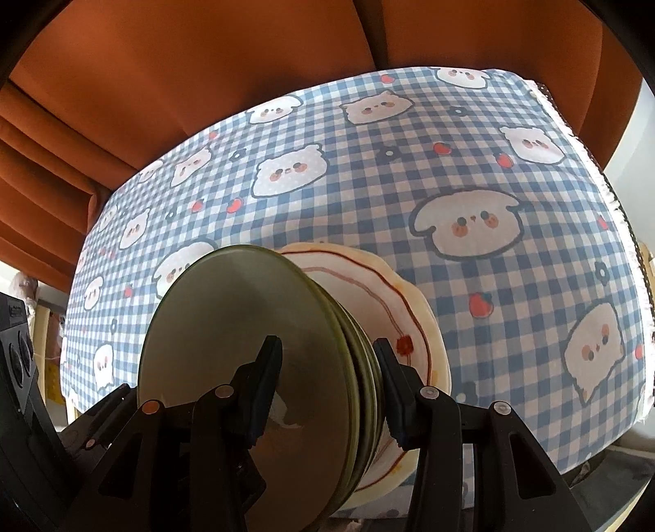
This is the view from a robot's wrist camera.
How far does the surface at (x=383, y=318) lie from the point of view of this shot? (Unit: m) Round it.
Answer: 0.15
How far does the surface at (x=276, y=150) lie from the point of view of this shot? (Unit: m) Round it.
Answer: 0.32
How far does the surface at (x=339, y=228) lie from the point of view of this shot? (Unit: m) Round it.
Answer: 0.24
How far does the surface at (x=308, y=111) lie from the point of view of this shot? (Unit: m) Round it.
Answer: 0.34
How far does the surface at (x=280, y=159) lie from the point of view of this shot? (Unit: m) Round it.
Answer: 0.31
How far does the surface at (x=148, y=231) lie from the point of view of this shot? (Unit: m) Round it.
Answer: 0.35
